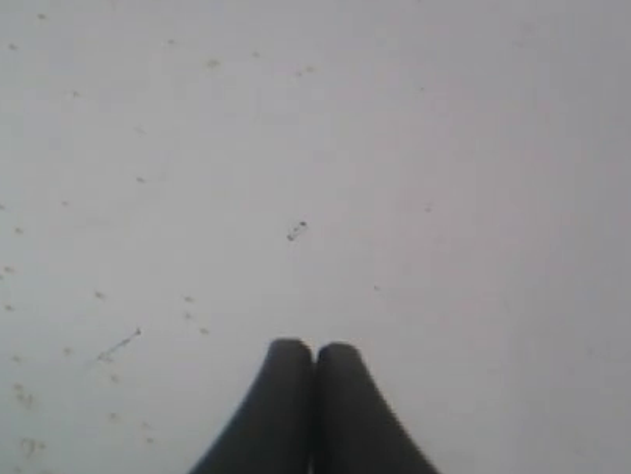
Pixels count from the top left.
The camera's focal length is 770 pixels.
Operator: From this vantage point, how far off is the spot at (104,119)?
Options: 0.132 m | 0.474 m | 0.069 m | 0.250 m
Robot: 0.250 m
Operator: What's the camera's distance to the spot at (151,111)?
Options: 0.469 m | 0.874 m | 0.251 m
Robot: 0.251 m
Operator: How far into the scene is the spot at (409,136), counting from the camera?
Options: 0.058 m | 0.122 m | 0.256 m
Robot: 0.256 m
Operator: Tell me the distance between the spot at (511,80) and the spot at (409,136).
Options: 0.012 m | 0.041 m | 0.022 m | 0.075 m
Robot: 0.041 m
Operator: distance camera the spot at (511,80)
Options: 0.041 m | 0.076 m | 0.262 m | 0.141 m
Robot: 0.262 m
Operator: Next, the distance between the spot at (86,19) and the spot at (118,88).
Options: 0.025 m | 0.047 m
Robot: 0.025 m
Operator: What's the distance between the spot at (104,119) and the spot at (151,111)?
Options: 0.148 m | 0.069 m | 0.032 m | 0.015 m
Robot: 0.015 m
